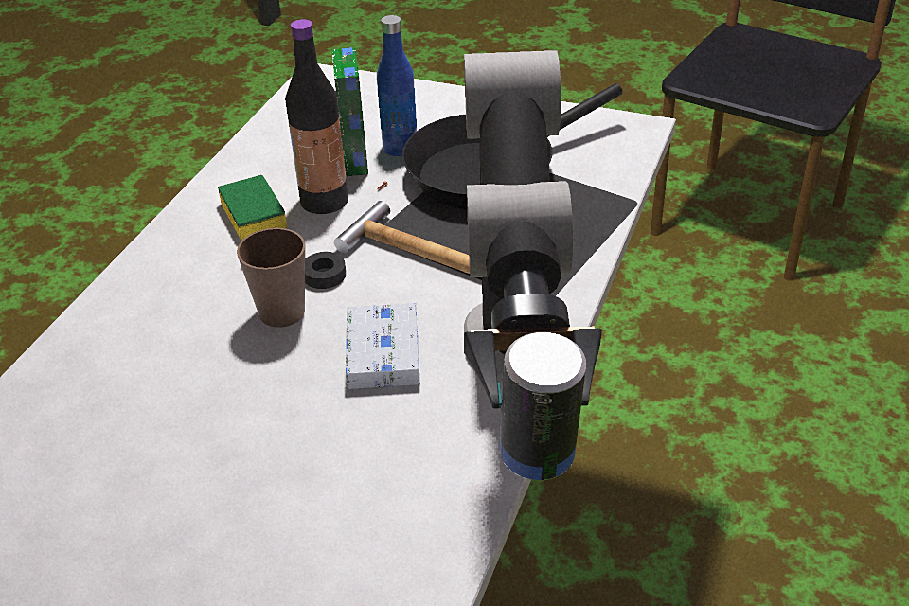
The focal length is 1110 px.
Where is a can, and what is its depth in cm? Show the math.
Position in the image: (541, 404)
Edge pixels: (502, 404), (580, 408)
Span in pixels = sqrt((580 - 502)^2 + (408 - 404)^2) = 78 px
True span ≈ 6.3 cm
Distance from the camera = focal length * true span / span in pixels = 1110 * 6.3 / 78 = 89.7 cm
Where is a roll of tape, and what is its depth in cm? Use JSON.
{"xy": [328, 276], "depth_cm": 157.7}
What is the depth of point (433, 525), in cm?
125.3
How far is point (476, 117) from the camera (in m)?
1.162
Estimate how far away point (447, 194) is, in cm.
169.3
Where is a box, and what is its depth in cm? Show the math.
Position in the image: (350, 111)
Edge pixels: (343, 48), (356, 174)
Span in pixels = sqrt((356 - 343)^2 + (174 - 48)^2) = 127 px
True span ≈ 20.0 cm
Distance from the camera = focal length * true span / span in pixels = 1110 * 20.0 / 127 = 174.8 cm
